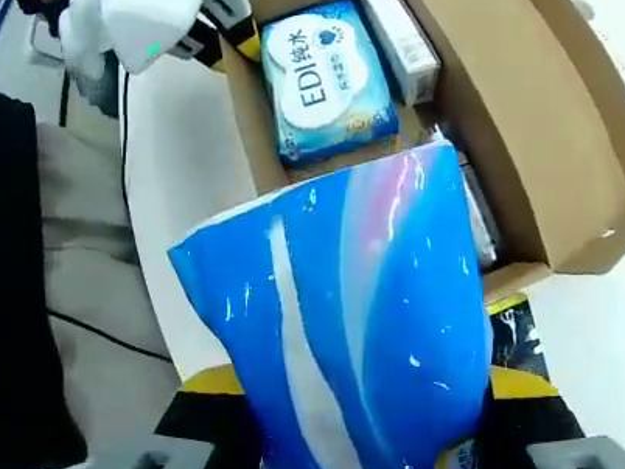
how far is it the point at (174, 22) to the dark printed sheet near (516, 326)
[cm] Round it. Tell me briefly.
Just about 33 cm.
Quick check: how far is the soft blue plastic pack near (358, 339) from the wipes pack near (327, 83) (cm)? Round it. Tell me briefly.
They're about 21 cm apart.
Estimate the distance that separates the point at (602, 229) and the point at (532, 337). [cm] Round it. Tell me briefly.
Around 12 cm.
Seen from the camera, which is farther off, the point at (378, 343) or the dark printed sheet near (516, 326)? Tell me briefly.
The dark printed sheet near (516, 326) is the more distant one.
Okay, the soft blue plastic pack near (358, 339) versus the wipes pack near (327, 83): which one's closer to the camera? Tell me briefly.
It's the soft blue plastic pack.
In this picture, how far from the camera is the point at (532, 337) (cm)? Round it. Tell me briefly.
The point at (532, 337) sits about 23 cm away.
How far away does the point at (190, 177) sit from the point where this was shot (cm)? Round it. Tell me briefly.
I'd estimate 32 cm.
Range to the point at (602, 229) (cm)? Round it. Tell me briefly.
I'd estimate 17 cm.
